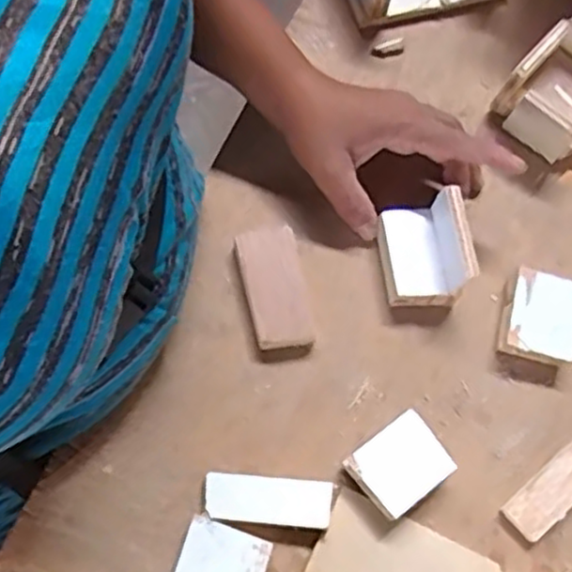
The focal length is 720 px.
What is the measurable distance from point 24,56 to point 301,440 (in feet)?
0.934

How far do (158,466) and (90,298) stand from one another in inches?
6.77

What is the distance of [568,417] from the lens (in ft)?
1.516

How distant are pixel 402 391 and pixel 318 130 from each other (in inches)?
6.86

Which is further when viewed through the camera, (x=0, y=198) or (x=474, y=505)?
(x=474, y=505)

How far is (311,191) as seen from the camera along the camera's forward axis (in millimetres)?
494

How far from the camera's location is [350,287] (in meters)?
0.481

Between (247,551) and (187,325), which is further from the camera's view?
(187,325)

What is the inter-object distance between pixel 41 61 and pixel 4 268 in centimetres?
7.4

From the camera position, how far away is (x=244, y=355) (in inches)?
18.16

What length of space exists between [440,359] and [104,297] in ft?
0.798

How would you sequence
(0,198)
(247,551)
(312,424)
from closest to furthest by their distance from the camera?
(0,198)
(247,551)
(312,424)

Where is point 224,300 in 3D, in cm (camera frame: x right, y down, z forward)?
(-4.1, 0.9, 47.3)

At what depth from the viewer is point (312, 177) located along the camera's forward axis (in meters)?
0.475

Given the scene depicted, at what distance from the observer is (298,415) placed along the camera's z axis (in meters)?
0.451

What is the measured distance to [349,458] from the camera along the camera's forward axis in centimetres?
42.1

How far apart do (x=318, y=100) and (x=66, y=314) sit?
0.247 metres

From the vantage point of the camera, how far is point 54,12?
0.821 feet

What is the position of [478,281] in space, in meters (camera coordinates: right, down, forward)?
(0.129, -0.003, 0.491)

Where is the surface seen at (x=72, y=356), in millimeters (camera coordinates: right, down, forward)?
(-89, 30, 294)

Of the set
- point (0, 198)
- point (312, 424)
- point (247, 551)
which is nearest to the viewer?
point (0, 198)

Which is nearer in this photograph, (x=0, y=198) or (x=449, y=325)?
(x=0, y=198)

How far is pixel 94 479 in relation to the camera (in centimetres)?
42.7
